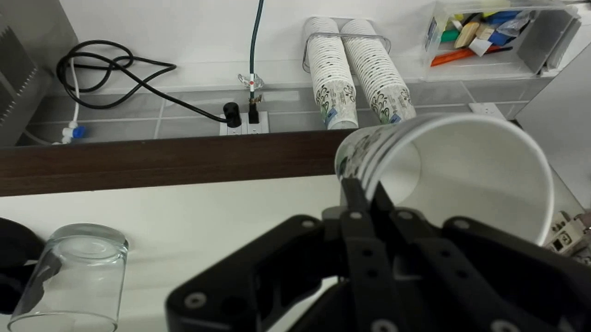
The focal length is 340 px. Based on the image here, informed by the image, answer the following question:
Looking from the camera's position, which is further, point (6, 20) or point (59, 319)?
point (6, 20)

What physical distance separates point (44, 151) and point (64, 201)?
5.5 centimetres

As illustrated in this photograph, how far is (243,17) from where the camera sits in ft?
2.832

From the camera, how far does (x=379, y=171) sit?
0.155 meters

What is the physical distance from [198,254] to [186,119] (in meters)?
0.514

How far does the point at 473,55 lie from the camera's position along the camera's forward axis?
1.018m

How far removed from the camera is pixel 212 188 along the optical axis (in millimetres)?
305

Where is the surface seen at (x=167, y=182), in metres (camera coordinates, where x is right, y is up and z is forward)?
(-0.115, -0.014, 0.297)

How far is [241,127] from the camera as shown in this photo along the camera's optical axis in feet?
2.631

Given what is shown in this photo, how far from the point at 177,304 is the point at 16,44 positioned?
80.9 centimetres

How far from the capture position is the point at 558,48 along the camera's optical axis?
3.128ft

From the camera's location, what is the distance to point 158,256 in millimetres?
383

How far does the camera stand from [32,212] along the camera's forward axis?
30.0 cm

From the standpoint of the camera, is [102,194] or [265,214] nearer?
[102,194]

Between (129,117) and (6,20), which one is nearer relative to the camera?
(6,20)

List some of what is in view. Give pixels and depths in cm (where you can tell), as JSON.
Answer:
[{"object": "clear glass", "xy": [79, 281]}, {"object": "clear plastic bin", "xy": [547, 46]}, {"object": "wall outlet", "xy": [264, 121], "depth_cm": 82.4}, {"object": "cabinet floor", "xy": [221, 221], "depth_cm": 34.5}]

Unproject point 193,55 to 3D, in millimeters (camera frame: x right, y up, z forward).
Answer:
(-289, 309, 931)

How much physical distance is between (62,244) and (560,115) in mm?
483
